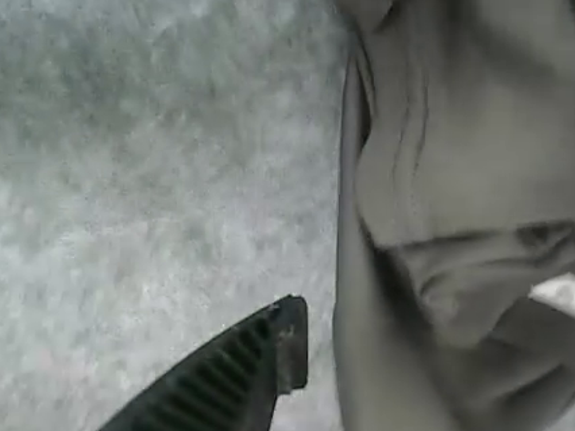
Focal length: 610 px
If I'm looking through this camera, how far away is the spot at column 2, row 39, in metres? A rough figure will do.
0.19 m
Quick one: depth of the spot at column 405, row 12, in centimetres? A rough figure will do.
18 cm
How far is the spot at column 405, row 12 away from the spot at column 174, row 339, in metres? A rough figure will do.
0.13 m
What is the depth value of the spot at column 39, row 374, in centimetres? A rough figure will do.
22 cm
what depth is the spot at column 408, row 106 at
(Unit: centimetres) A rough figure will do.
18 cm
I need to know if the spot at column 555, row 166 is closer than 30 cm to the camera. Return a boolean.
true
